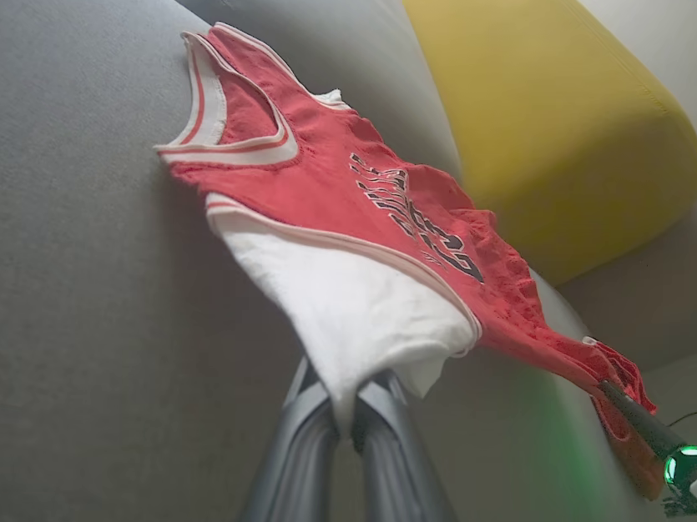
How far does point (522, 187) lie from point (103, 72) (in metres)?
0.708

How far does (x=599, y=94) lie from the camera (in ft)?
2.395

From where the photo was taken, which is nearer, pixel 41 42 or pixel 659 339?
pixel 41 42

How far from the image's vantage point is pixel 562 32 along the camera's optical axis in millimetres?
870

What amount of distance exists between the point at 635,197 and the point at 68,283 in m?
0.873

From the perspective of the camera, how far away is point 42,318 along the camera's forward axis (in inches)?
5.86

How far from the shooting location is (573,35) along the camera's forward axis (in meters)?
0.853

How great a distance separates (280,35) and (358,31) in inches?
9.07

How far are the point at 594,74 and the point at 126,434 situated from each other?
906 millimetres

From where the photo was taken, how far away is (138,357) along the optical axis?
0.542 feet

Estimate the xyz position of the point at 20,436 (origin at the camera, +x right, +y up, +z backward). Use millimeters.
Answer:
(-110, -59, -128)

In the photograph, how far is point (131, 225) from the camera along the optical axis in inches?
7.57

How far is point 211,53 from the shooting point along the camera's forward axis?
304 mm

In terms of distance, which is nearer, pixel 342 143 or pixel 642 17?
pixel 342 143

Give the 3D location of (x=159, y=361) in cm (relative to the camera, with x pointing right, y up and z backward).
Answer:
(-8.0, -4.3, -17.0)

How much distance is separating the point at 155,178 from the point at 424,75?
34.99 inches

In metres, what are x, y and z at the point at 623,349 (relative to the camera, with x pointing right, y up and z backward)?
(0.554, -0.179, -0.807)

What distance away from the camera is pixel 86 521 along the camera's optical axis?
0.129 metres

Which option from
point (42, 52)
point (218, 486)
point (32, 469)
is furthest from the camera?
point (42, 52)

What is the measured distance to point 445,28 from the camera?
117.9 cm

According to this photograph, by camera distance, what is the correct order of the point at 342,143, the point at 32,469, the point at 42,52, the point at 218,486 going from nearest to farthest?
1. the point at 32,469
2. the point at 218,486
3. the point at 42,52
4. the point at 342,143

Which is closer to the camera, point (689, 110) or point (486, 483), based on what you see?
point (486, 483)

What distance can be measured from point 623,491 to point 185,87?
60.6cm
